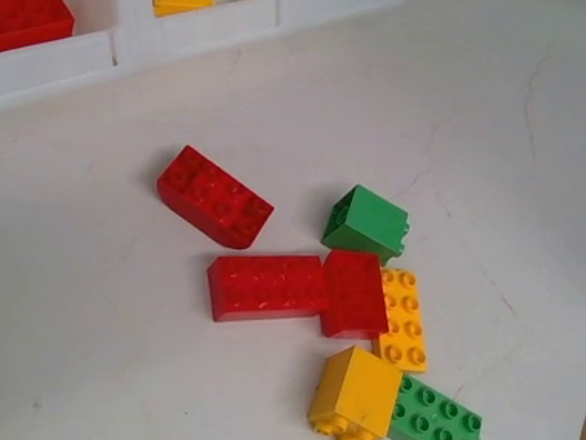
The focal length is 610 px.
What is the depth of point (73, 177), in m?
0.334
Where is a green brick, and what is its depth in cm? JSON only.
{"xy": [432, 426], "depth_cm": 33.3}
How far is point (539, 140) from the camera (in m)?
0.517
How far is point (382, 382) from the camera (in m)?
0.318
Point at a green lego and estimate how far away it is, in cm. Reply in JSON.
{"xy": [368, 222], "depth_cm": 36.2}
